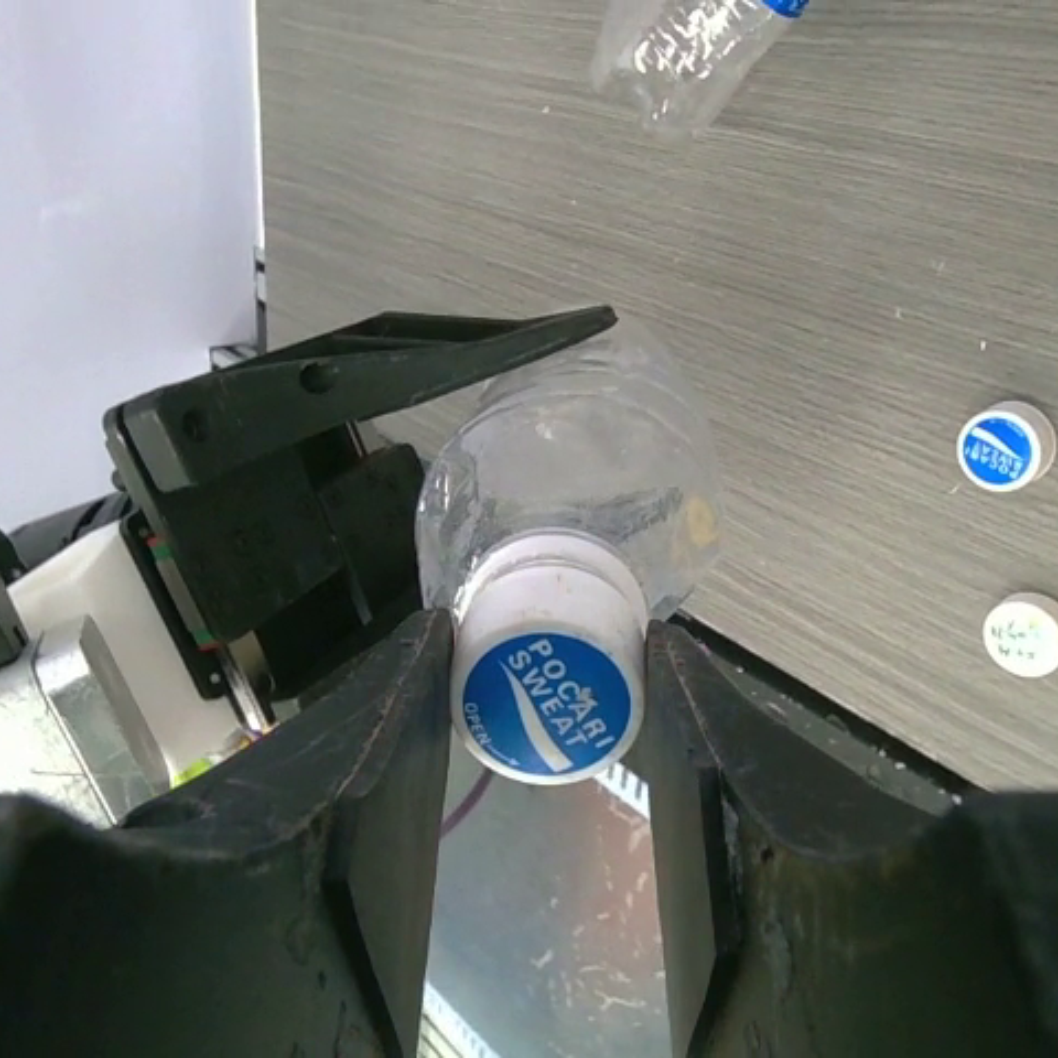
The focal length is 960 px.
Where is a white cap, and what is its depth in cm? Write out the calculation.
Position in the image: (552, 605)
Edge pixels: (543, 784), (554, 533)
Size in the image = √((554 − 543)² + (784 − 533)²) = 251 px
Actual size ≈ 3.9 cm
Distance from the camera = focal length × actual size ÷ size in the image = 960 × 3.9 ÷ 251 = 14.9 cm
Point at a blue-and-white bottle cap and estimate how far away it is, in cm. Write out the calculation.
Position in the image: (1006, 439)
Edge pixels: (988, 409), (1026, 485)
Size in the image = √((1026 − 988)² + (485 − 409)²) = 85 px
Actual size ≈ 3.0 cm
Distance from the camera = focal length × actual size ÷ size in the image = 960 × 3.0 ÷ 85 = 33.9 cm
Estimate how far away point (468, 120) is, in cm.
49.5
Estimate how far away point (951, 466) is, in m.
0.365
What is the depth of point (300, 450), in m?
0.262
